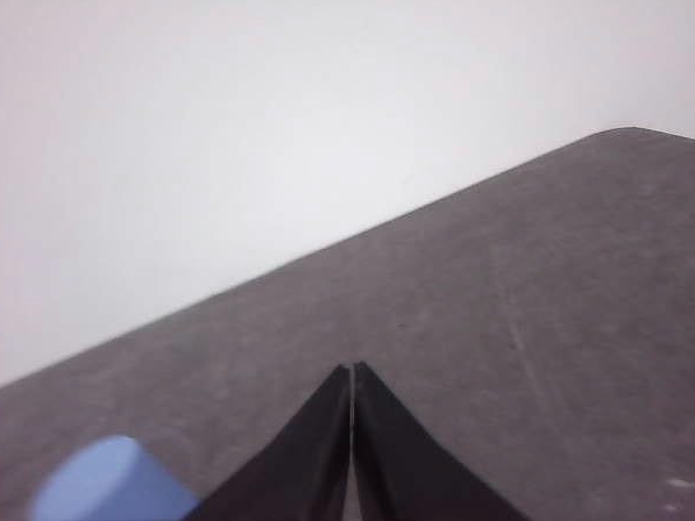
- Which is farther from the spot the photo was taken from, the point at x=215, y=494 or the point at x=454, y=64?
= point at x=454, y=64
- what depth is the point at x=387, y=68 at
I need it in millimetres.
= 669
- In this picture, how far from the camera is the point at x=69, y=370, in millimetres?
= 733
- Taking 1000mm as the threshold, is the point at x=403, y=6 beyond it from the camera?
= Nope.
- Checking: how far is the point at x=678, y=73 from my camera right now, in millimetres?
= 696
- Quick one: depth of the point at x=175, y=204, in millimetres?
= 717
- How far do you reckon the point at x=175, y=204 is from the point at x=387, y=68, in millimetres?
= 334
